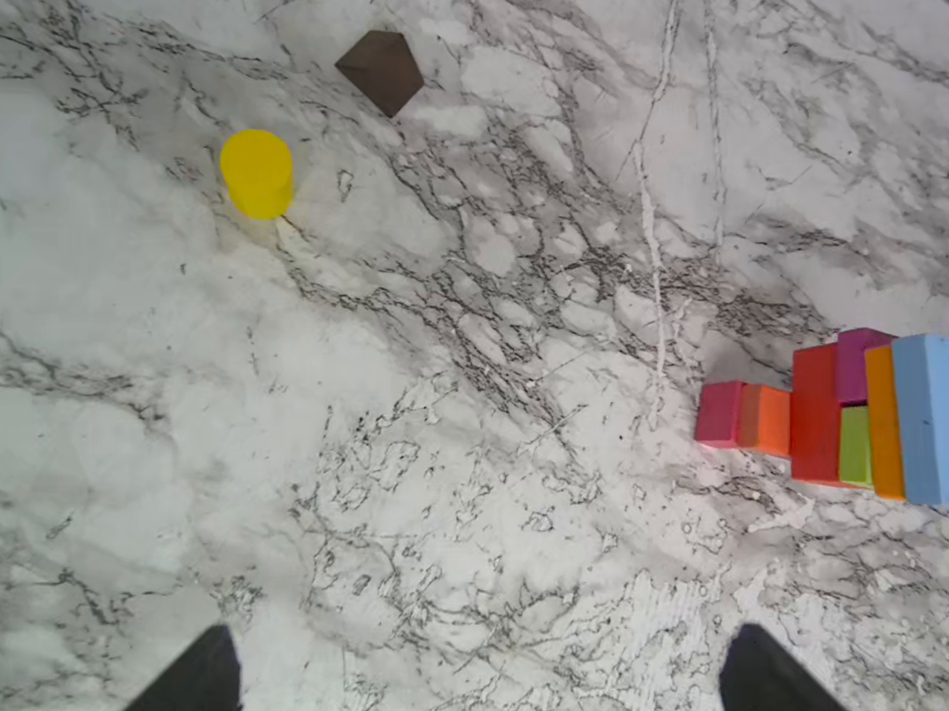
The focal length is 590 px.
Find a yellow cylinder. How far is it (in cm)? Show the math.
Position in the image: (258, 174)
Endpoints: (222, 177), (293, 173)
Size in the image = √((293 − 222)² + (177 − 173)²) = 71 px
Real size ≈ 3.0 cm
Distance = focal length × real size ÷ size in the image = 590 × 3.0 ÷ 71 = 24.9 cm
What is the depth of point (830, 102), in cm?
40.2
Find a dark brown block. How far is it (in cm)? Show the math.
Position in the image: (380, 72)
Endpoints: (362, 92), (408, 46)
Size in the image = √((408 − 362)² + (92 − 46)²) = 65 px
Real size ≈ 3.4 cm
Distance = focal length × real size ÷ size in the image = 590 × 3.4 ÷ 65 = 30.9 cm
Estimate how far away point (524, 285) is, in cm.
31.8
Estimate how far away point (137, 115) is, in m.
0.280
